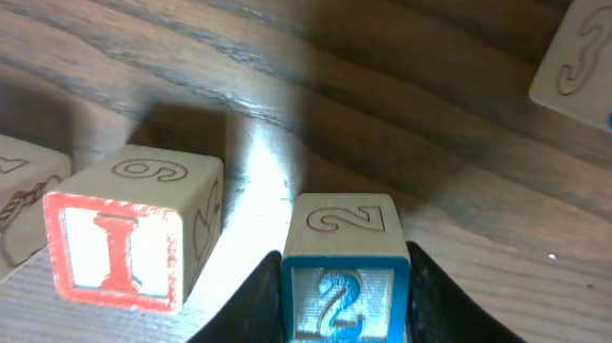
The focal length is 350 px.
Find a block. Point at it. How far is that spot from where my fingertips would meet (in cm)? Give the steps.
Where the fingertips would meet: pixel (332, 276), depth ≈ 9.5 cm
Block: pixel (134, 210), depth ≈ 7.3 cm
Ahead = object depth − fingertip depth = 7.3 − 9.5 = -2.2 cm
Right of the fingertips ≈ -4.2 cm
Down from the fingertips ≈ -2.2 cm
Distance = √(ahead² + right² + down²) = √((-2.2)² + (-4.2)² + (-2.2)²) = 5.2 cm
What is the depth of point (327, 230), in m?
0.086
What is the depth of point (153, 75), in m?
0.093
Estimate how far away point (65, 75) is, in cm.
9.3
